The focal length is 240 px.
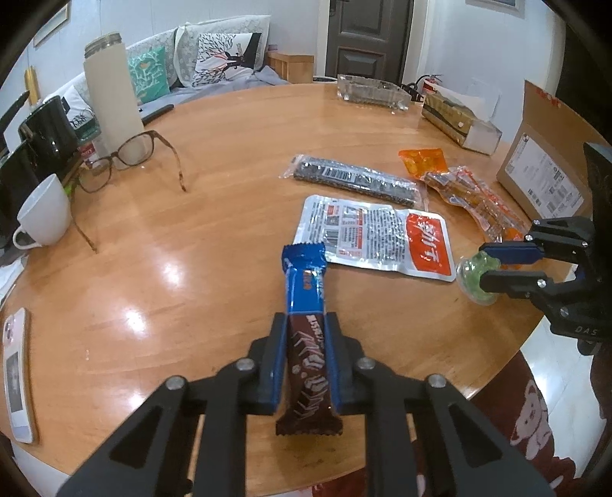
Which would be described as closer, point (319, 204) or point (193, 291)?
point (193, 291)

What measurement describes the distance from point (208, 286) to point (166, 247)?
5.7 centimetres

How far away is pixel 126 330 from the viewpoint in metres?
0.121

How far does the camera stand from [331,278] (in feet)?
0.501

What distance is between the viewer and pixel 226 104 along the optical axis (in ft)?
1.276

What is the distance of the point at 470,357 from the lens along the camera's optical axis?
0.118 metres

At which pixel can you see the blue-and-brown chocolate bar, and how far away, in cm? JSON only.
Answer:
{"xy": [306, 336], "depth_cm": 10.9}

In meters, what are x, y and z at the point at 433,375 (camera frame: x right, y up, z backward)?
(0.046, -0.042, -0.068)

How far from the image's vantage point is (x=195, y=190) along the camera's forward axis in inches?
8.14

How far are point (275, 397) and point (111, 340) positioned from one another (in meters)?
0.134

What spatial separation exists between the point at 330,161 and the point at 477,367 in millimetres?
227

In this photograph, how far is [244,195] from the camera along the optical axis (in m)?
0.201

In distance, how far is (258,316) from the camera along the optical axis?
135 millimetres

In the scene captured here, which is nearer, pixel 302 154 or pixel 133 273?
pixel 133 273

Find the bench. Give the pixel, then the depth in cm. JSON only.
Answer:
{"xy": [172, 267], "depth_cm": 15.3}

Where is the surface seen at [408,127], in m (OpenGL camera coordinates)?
(0.184, 0.236, -0.342)

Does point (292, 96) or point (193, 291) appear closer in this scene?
point (193, 291)

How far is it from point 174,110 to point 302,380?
23.12 inches

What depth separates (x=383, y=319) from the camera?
13.6 cm
